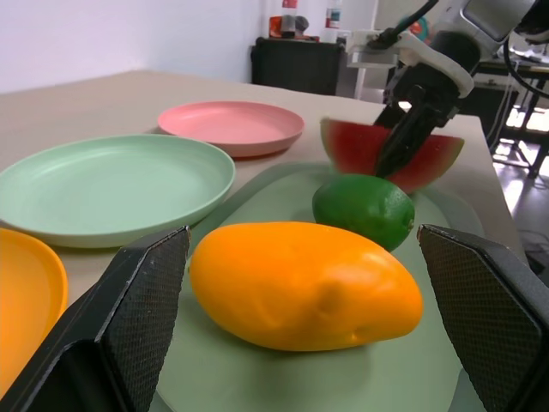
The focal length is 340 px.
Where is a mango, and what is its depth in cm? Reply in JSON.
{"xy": [301, 288], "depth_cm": 13.9}
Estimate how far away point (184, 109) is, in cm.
51.7
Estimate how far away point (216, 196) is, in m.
0.27
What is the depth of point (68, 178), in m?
0.32
